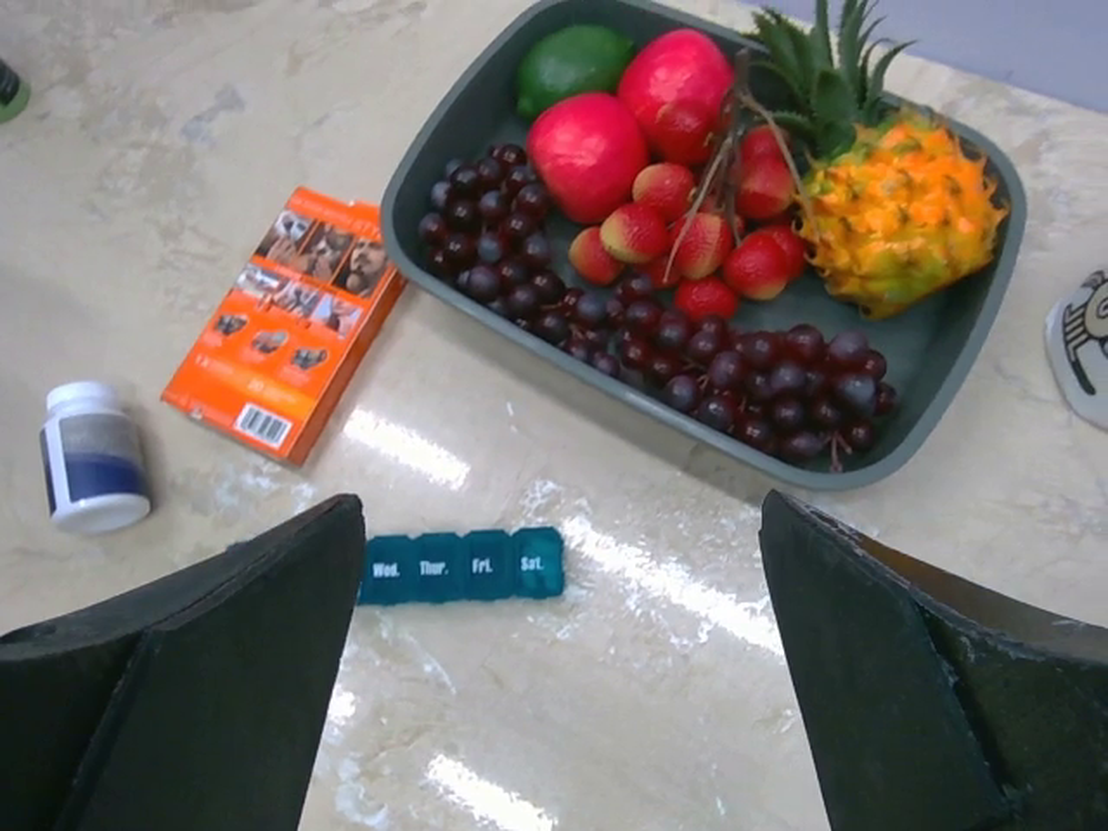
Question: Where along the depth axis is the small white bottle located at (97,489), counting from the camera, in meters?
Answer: 0.39 m.

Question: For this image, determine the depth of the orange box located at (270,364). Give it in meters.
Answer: 0.43 m.

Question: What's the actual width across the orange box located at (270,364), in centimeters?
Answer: 10 cm.

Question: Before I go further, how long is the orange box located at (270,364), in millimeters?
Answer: 178 mm.

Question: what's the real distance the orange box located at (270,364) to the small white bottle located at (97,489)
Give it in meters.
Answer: 0.12 m.

